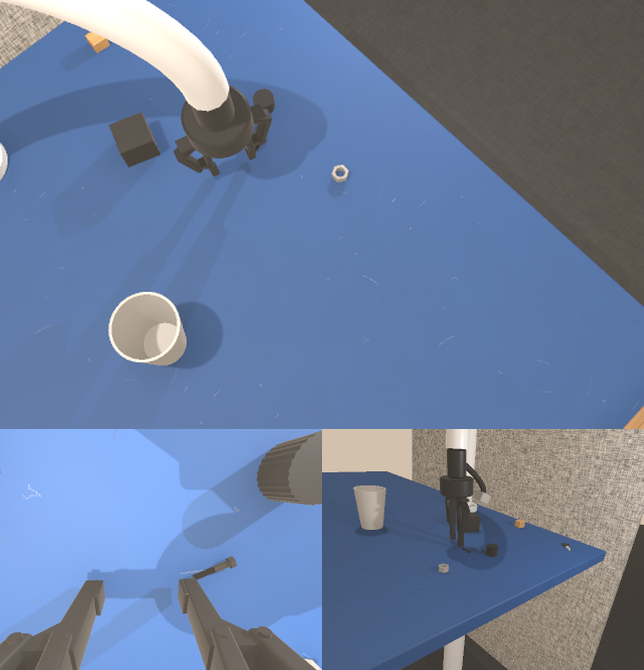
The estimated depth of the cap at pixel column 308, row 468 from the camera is 8.7 cm.
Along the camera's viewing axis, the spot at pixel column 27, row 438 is 9.0 cm out.
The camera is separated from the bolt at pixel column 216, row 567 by 11.6 cm.
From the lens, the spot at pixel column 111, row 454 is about 9.6 cm away.
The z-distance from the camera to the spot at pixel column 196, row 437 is 9.9 cm.
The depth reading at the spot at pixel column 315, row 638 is 14.7 cm.
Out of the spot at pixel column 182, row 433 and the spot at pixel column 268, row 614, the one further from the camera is the spot at pixel column 268, row 614.
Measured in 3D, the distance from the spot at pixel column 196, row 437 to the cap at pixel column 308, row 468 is 4.9 cm.
